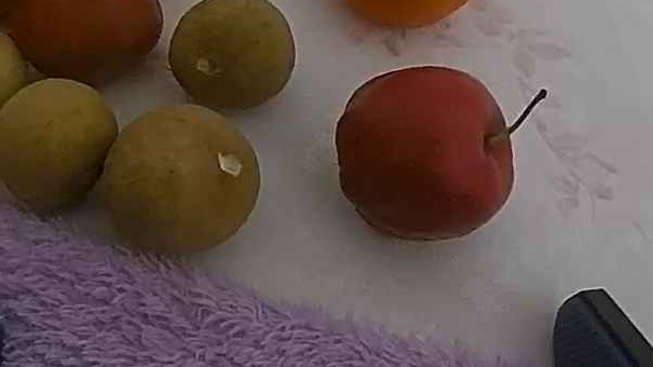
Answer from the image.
1. Counting items across the picture from one side, which side, left or right, should you count from for the lone red apple to be counted after the brown pears? Format: JSON
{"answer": "left"}
2. Suppose the lone red apple is moved to where the brown pears now sits. Which way does it go in the image, right or left? Format: JSON
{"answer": "left"}
